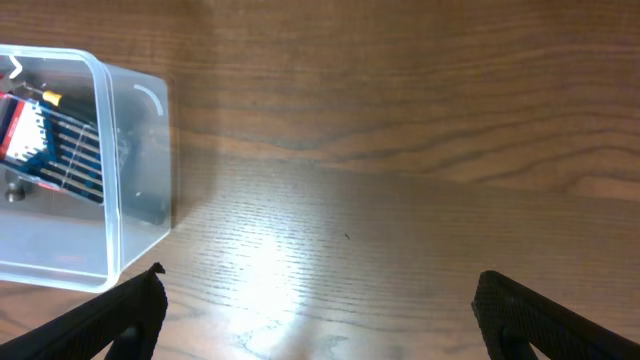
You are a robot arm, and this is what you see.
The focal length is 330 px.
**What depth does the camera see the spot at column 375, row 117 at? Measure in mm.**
~293 mm

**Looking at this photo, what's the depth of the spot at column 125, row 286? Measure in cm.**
~8.0 cm

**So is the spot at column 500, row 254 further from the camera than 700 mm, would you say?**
no

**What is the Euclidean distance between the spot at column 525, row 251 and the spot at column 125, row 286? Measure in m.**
~0.327 m

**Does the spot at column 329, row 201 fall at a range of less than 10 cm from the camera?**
no

